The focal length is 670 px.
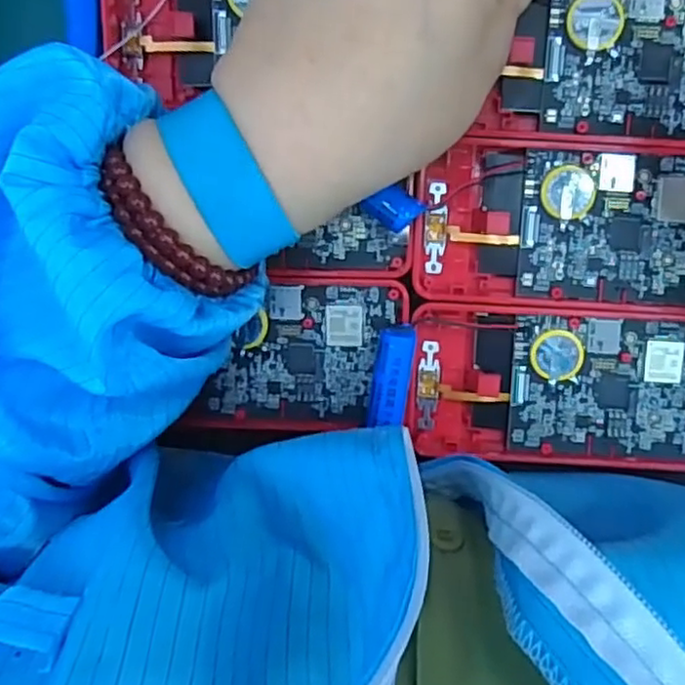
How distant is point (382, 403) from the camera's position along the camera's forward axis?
10.06 inches

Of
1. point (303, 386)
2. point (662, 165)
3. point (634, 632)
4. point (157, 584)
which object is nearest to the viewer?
point (634, 632)

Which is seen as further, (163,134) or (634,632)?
(163,134)

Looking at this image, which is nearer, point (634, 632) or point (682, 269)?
point (634, 632)

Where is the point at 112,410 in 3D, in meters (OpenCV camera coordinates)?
(-0.072, 0.020, 0.229)

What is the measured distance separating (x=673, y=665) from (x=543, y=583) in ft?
0.109

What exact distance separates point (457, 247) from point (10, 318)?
15.2cm

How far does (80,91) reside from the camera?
0.618 ft

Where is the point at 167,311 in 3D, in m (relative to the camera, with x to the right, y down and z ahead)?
(-0.045, -0.009, 0.183)

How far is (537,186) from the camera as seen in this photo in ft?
0.803

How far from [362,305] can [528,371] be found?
70mm

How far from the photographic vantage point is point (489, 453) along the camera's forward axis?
0.898ft

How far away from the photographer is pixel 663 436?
261mm

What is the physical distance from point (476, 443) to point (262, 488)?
0.092 meters

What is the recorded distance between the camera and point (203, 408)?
0.284 m

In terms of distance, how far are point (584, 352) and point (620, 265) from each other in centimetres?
3.6

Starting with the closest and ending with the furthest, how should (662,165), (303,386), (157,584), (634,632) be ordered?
(634,632) → (157,584) → (662,165) → (303,386)

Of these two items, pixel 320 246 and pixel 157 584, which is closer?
pixel 157 584

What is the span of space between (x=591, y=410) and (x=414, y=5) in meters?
0.169

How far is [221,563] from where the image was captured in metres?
0.190

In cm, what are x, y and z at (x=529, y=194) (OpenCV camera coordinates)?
(7.1, -5.6, 24.6)

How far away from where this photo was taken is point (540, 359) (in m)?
0.258

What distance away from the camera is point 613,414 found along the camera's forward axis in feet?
0.857
